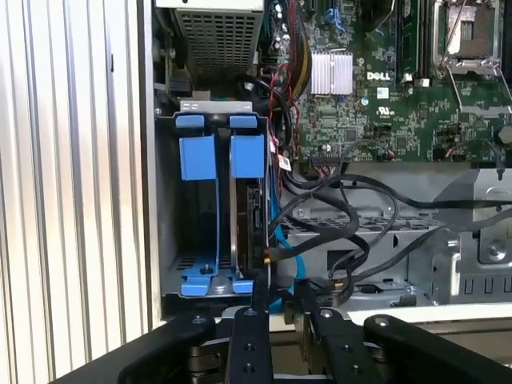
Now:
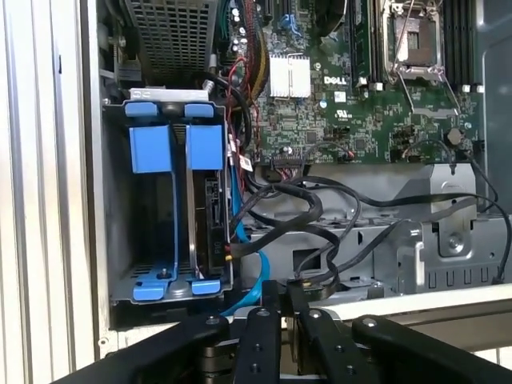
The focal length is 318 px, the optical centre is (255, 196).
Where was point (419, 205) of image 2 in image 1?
[460, 210]
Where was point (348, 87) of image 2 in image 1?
[392, 83]
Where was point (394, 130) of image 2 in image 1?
[439, 127]
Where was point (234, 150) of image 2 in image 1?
[273, 151]
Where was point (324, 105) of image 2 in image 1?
[365, 102]
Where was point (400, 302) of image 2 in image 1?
[432, 312]
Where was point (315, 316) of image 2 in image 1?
on the gripper
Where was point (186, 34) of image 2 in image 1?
[231, 38]
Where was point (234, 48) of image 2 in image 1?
[276, 45]
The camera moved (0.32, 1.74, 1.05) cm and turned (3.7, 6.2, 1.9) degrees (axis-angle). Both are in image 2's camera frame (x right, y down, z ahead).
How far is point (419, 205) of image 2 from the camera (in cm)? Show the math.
Match in image 1: (460, 210)
Lens distortion: small
Without the rotation = (460, 210) rotated by (-3.7, -6.2, -1.9) degrees = (416, 223)
Disparity in y = 223 - 205 = 18 px
Pixels from centre = 223 - 196 = 27 px
Depth = (focal length * move down - pixels from centre * move ahead) / disparity = (318 * 1.74 - 27 * 1.05) / 18 = (553.32 - 28.35) / 18 = 524.97 / 18 = 29.2 cm
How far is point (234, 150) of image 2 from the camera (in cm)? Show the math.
Match in image 1: (273, 151)
Lens distortion: small
Without the rotation = (273, 151) rotated by (-3.7, -6.2, -1.9) degrees = (237, 172)
Disparity in y = 172 - 150 = 22 px
Pixels from centre = 172 - 196 = -24 px
Depth = (focal length * move down - pixels from centre * move ahead) / disparity = (318 * 1.74 - (-24) * 1.05) / 22 = (553.32 - (-25.2)) / 22 = 578.52 / 22 = 26.3 cm
